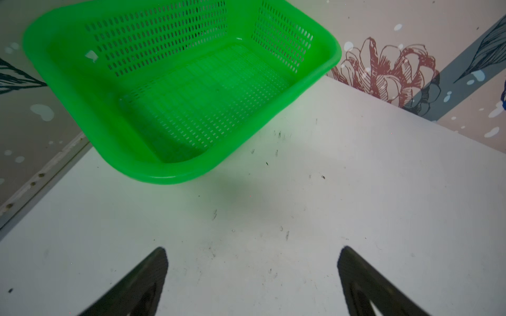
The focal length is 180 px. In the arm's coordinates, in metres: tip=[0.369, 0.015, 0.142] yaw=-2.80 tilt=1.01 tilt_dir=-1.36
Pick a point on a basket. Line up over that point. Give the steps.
Basket: pixel (169, 178)
Spot straight below the gripper: (225, 261)
Error right in the image ≈ -0.058 m
Error up in the image ≈ 0.055 m
Image right, in the arm's axes = (cos(yaw), sin(yaw)) = (cos(-2.80), sin(-2.80)) = (-0.942, -0.335)
Image up, in the arm's axes = (-sin(yaw), cos(yaw)) = (0.335, -0.942)
Move = error right * image right + error up * image up = -0.058 * (-0.942, -0.335) + 0.055 * (0.335, -0.942) = (0.073, -0.032) m
Goal = tip + move = (0.369, 0.015) + (0.073, -0.032) = (0.442, -0.017) m
Distance to move = sqrt(0.073^2 + (-0.032)^2) = 0.080 m
Lined up before the move (within 0.02 m)? 0.080 >= 0.02, so no
